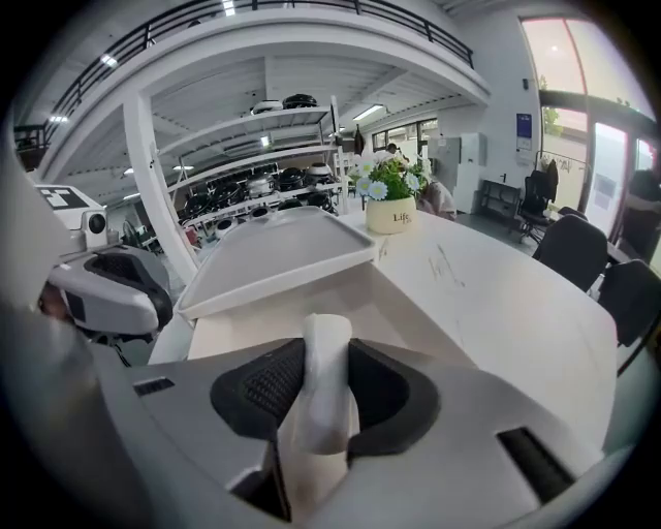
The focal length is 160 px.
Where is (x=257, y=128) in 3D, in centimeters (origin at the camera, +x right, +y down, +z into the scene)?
(-88.1, -165.6, 146.8)

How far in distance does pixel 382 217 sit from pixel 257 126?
2087 millimetres

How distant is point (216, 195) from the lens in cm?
140.7

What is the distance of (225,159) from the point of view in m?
4.811

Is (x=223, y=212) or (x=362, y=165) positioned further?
(x=223, y=212)

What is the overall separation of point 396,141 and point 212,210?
18.634 feet

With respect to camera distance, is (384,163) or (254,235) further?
(384,163)

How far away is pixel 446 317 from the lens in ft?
0.496

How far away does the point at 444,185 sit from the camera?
2.903m

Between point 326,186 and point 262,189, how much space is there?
28.35 inches

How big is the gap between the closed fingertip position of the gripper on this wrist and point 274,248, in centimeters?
11.0

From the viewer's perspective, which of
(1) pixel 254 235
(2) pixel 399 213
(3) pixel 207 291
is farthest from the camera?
(2) pixel 399 213

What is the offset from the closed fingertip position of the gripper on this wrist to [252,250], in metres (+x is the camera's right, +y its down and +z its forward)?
(-0.086, -0.068, 0.071)

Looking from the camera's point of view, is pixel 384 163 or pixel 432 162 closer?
pixel 384 163

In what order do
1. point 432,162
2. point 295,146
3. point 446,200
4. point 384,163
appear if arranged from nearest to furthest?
1. point 384,163
2. point 446,200
3. point 432,162
4. point 295,146

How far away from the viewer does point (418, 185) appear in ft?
0.869

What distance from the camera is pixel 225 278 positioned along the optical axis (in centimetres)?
13.5

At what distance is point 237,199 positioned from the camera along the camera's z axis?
1516 mm

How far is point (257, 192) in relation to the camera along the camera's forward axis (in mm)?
1540

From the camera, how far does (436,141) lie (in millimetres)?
2638

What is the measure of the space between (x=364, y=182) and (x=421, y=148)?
17.031 ft

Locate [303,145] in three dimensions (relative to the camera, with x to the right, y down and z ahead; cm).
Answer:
(-105.0, -475.1, 537.5)

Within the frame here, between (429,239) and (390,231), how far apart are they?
0.286 feet

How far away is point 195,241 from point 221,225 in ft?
10.136

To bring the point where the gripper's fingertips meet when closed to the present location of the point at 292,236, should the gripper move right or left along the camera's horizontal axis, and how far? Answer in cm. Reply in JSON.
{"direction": "left", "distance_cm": 3.9}

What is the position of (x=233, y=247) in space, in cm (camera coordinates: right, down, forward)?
(-13.6, -2.2, 20.2)
